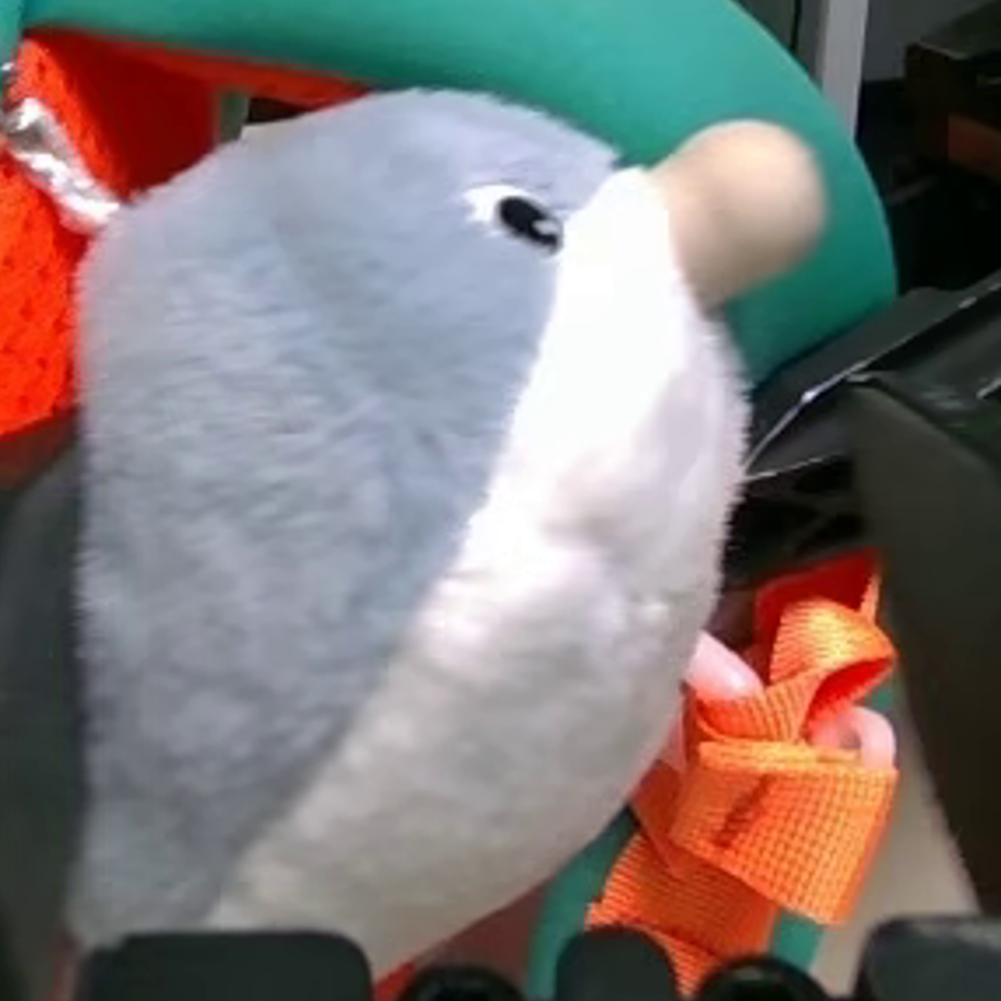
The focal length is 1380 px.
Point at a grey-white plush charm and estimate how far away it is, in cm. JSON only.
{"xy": [407, 369], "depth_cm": 11.0}
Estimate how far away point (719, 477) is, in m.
0.119
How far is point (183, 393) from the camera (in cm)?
11.2
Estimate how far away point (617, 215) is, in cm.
12.1
